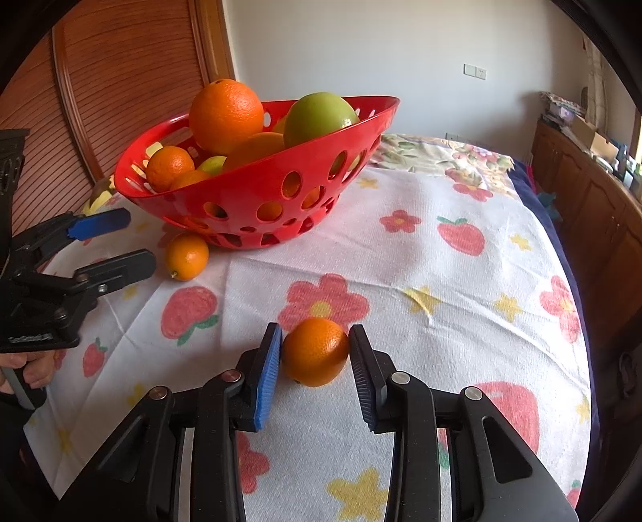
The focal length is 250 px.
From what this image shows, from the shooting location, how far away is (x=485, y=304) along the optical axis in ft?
0.466

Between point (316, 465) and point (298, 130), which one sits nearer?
point (316, 465)

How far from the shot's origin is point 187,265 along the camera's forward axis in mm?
164

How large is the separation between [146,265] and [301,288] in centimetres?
10.3

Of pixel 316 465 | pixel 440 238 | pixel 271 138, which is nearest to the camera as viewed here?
pixel 316 465

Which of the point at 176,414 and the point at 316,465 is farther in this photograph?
the point at 316,465

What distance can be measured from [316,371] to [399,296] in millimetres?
80

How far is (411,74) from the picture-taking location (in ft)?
4.172

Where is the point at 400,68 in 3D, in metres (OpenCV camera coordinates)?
(0.615, -1.403, 1.274)

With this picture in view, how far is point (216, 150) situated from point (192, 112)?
0.164 feet

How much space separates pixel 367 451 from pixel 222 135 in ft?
0.858

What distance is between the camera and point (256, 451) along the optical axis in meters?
0.097

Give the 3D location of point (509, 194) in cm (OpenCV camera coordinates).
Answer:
(73.6, -26.5, 69.2)

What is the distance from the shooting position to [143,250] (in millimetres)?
120

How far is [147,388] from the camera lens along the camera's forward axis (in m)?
0.119

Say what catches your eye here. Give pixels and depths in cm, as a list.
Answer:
- small orange (315,351): 10.6 cm
- red basket (241,193): 11.1 cm
- printed cloth (401,257): 17.9 cm

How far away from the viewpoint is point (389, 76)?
134.6 centimetres

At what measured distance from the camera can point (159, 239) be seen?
22.6 cm
